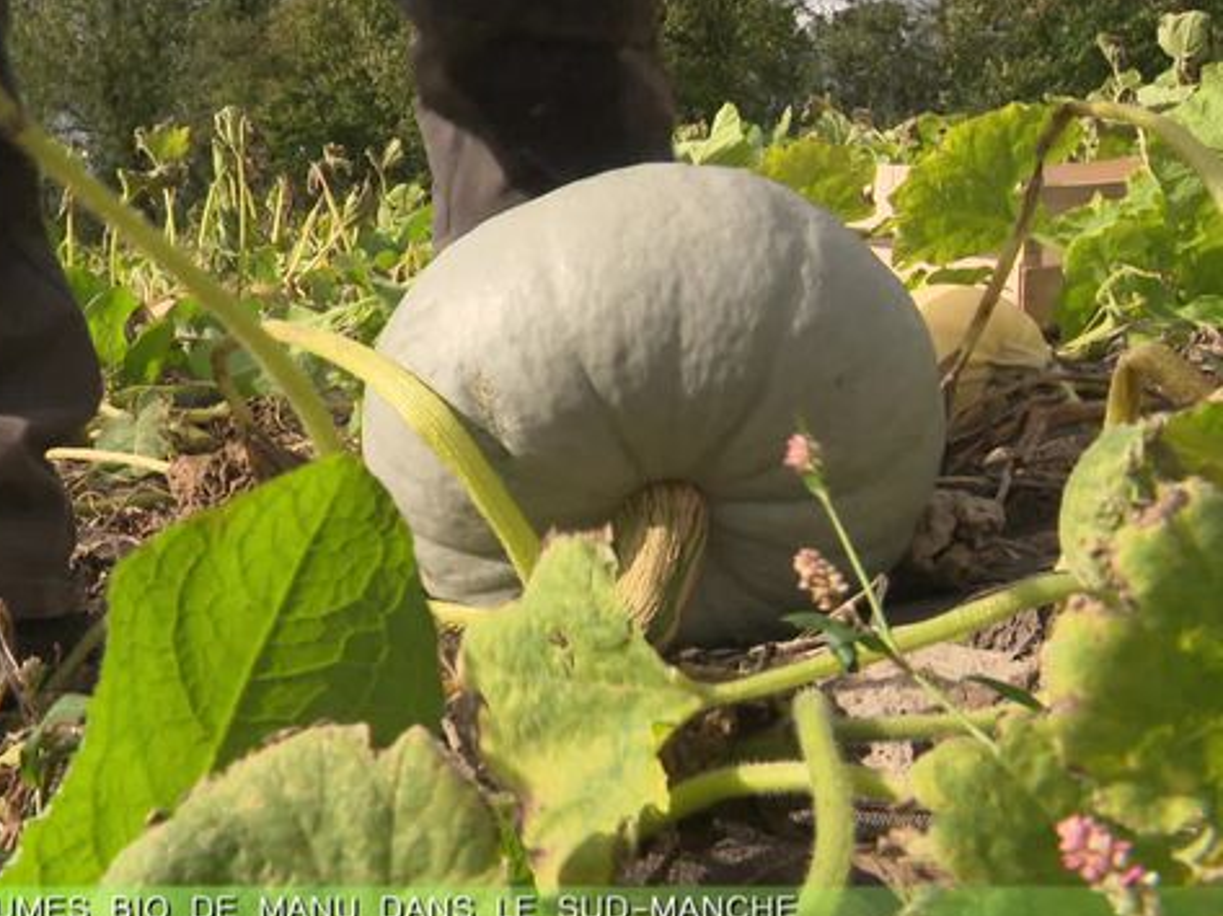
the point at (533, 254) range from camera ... 164.8 cm.
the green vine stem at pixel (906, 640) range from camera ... 124.9 cm.
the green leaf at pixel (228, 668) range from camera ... 114.6 cm.
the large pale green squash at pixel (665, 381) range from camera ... 161.3 cm.
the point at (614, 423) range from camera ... 162.3 cm.
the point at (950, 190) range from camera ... 204.0 cm.
